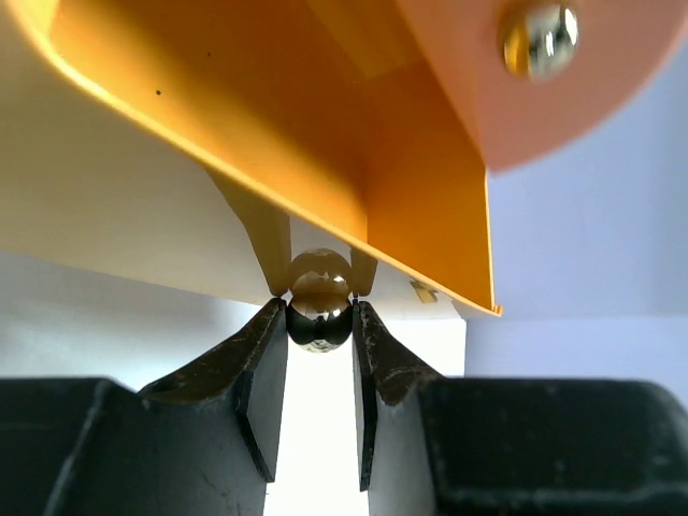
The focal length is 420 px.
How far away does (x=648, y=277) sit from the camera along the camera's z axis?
2.181ft

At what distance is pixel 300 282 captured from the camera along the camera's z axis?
139 mm

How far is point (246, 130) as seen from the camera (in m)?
0.194

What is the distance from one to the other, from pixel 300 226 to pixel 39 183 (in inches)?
2.29

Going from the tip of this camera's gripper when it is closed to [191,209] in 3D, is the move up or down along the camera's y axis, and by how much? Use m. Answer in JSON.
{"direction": "up", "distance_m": 0.029}

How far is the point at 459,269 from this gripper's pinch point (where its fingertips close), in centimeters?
9.4

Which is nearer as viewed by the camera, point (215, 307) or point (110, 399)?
point (110, 399)

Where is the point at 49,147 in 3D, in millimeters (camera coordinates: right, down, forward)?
(-54, -21, 78)

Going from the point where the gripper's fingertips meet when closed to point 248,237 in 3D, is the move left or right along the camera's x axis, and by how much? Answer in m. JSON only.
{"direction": "left", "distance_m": 0.018}

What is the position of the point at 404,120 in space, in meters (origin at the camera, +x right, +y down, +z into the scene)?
(0.043, -0.087, 0.261)

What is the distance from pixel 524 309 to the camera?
82.2cm

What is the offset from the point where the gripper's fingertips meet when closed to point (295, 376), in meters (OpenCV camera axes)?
(-0.028, 0.077, 0.197)

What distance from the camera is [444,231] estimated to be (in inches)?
8.82

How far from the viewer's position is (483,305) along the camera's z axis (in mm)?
202

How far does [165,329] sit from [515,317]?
0.768m

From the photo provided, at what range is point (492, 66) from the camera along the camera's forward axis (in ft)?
0.460

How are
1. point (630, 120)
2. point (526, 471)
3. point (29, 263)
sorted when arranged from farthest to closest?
point (630, 120) > point (29, 263) > point (526, 471)

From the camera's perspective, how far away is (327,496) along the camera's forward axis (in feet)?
1.210

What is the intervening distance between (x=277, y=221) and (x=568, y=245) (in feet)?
2.127

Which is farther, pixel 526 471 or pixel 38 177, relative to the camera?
pixel 38 177

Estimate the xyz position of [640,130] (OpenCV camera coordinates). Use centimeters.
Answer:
(33.0, -14.3, 45.2)

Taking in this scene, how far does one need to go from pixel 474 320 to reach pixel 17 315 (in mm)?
841

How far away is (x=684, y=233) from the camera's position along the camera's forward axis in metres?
0.570

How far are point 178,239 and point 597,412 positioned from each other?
0.346 feet

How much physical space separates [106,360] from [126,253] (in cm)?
11.4

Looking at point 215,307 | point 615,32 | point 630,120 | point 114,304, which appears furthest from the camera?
point 630,120

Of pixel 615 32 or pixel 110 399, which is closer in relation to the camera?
pixel 110 399
